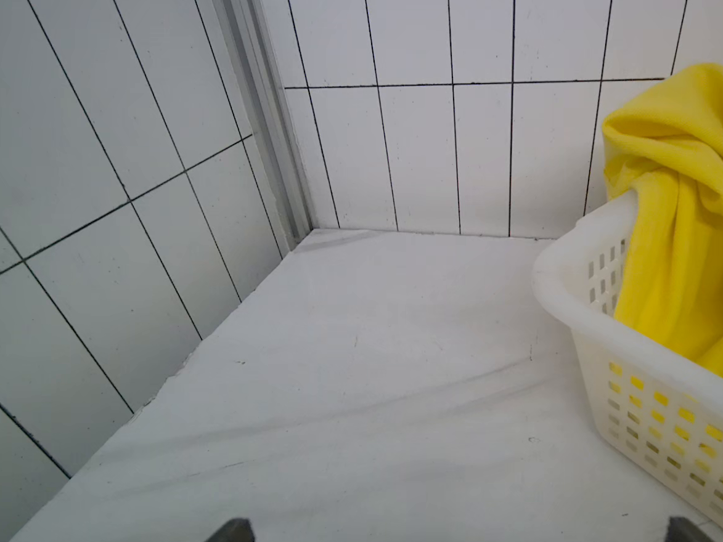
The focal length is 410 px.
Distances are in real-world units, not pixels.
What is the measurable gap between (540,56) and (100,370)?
411mm

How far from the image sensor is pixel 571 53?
0.334 meters

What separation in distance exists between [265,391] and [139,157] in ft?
0.639

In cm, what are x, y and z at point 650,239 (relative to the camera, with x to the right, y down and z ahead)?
(15.4, -1.6, 19.8)

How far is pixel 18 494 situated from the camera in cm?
28.2

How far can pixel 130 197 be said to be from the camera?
34.6cm

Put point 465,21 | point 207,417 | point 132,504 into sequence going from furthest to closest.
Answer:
1. point 465,21
2. point 207,417
3. point 132,504

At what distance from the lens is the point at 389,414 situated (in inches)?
9.51

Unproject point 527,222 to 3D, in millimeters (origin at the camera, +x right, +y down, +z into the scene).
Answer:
(173, -47, 408)

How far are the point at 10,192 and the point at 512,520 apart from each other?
0.322 metres

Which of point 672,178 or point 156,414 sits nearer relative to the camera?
point 672,178

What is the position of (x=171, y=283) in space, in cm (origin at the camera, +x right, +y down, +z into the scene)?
(-15.1, 1.1, 37.7)

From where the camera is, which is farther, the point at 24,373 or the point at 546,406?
the point at 24,373

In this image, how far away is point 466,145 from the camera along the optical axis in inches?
15.94

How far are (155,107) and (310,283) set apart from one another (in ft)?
0.558

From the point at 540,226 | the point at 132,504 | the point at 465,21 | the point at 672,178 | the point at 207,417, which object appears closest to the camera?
the point at 672,178

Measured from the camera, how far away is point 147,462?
0.847 feet

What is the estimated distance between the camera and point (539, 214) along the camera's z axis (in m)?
0.399

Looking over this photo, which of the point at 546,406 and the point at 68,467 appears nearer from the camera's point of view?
the point at 546,406

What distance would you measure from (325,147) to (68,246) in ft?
0.793

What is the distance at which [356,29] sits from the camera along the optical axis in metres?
0.393

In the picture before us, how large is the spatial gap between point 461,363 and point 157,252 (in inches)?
10.10

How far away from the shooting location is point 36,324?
0.965ft
